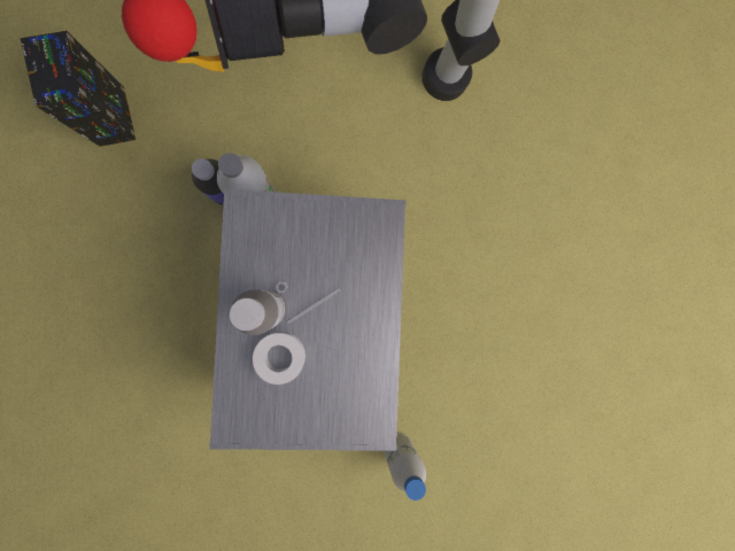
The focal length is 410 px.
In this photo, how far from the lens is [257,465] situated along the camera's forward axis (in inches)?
29.48

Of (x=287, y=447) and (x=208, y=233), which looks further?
(x=208, y=233)

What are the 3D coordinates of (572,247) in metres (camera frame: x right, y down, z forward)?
(0.405, -0.056, 0.818)

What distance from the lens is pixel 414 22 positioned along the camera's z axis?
1.419 ft

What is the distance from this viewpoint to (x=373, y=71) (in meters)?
0.795

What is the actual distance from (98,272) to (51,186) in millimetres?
174

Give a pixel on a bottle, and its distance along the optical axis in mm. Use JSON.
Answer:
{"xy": [257, 311], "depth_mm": 385}

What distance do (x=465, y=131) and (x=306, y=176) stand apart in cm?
32.3

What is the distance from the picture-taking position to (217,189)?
0.667m

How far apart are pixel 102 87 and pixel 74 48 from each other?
0.231ft

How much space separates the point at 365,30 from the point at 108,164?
564mm

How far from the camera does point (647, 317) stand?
82.6 centimetres

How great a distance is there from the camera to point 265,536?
74.5cm

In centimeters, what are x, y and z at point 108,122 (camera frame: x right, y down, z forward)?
(-41.8, -24.8, 66.8)

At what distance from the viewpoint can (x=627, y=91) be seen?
2.759 feet

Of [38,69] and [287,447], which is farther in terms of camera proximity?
[38,69]

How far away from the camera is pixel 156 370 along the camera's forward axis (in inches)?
29.12

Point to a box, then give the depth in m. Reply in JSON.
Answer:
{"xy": [77, 88], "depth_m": 0.586}

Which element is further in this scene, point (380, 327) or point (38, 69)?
point (38, 69)
